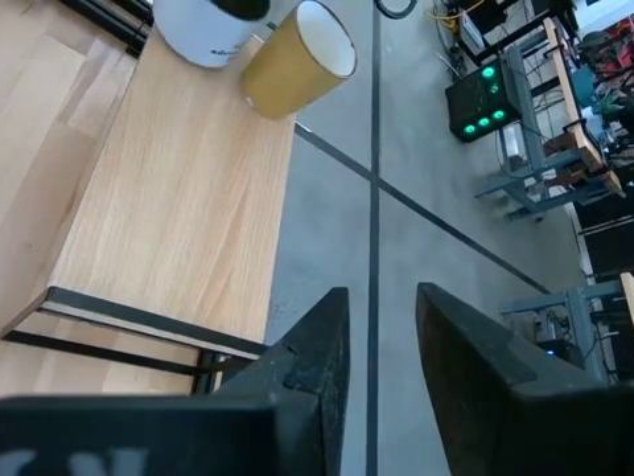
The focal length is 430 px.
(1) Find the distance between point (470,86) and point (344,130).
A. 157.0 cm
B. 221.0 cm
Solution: A
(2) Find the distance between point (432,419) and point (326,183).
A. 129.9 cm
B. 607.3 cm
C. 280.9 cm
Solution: A
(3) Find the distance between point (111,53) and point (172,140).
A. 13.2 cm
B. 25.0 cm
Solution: B
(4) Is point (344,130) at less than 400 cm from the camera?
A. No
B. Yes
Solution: B
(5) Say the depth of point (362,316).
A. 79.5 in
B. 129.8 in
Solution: A
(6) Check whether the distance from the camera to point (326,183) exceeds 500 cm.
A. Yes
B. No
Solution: B
